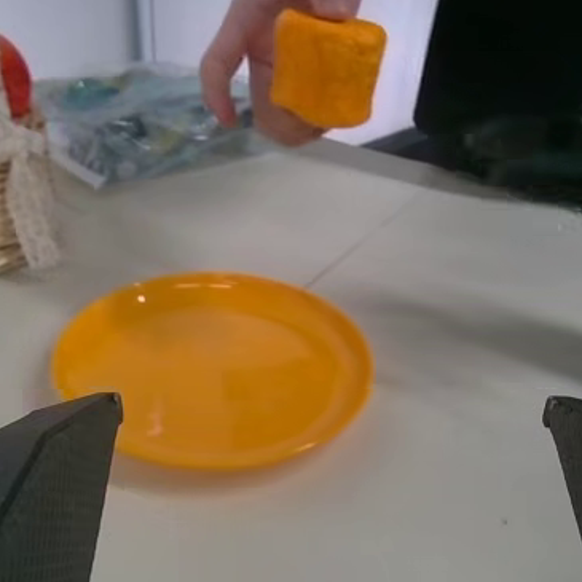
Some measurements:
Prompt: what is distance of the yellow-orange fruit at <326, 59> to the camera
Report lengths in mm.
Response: 327

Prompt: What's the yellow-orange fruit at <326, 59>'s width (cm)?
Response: 5.5

